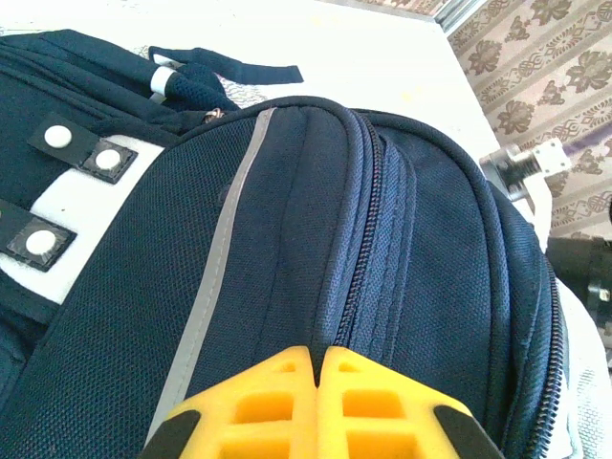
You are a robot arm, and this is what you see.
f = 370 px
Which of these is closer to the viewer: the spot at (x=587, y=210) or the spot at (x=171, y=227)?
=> spot at (x=171, y=227)
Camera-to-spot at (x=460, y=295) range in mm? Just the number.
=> 110
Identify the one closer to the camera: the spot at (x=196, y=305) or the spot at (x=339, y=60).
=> spot at (x=196, y=305)
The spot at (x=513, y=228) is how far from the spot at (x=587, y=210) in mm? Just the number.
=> 697
